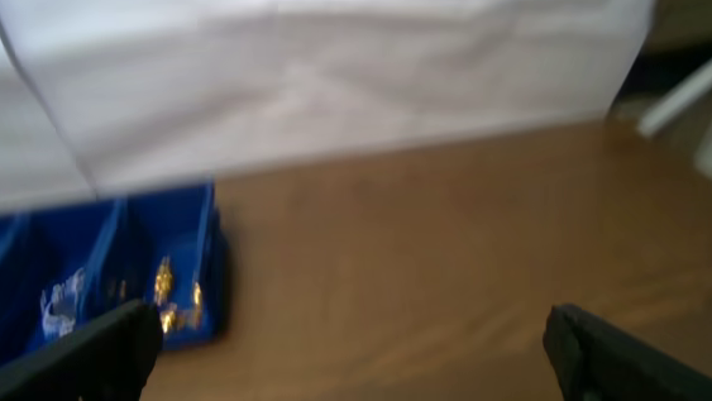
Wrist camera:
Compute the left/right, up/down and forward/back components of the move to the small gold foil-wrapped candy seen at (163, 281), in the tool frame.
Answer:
left: 0.213 m, down: 0.236 m, forward: 0.261 m
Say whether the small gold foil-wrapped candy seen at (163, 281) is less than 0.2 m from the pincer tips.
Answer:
no
